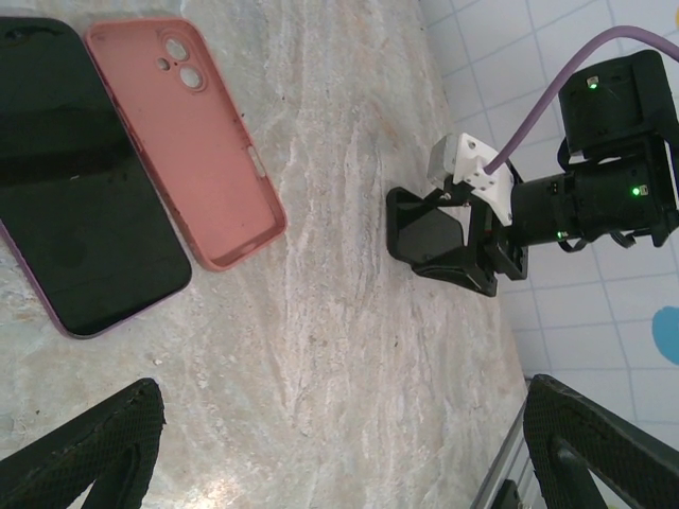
1. From the camera's perspective, if the gripper moves sideways to knock the phone aside, is the gripper side closest to the phone its left or right?
A: left B: right
A
2. If I flick the phone sideways toward whichever left-or-right border of the image is farthest, does it go right or left?
A: left B: right
B
3. Nudging the pink case @ <185, 137> so it sits nearer the image's vertical centre line means moving it which way, left or right?
A: left B: right
B
